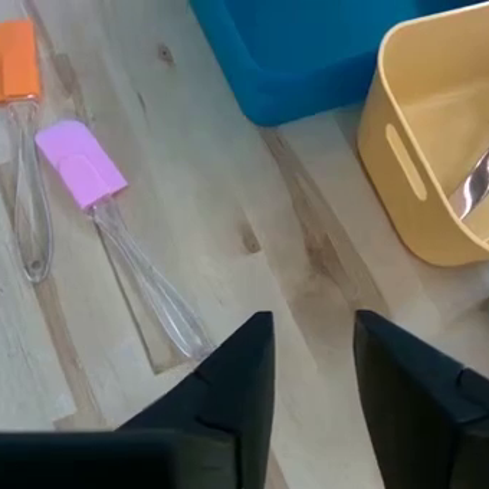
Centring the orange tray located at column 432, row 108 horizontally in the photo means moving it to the left.
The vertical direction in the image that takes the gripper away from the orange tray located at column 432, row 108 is down.
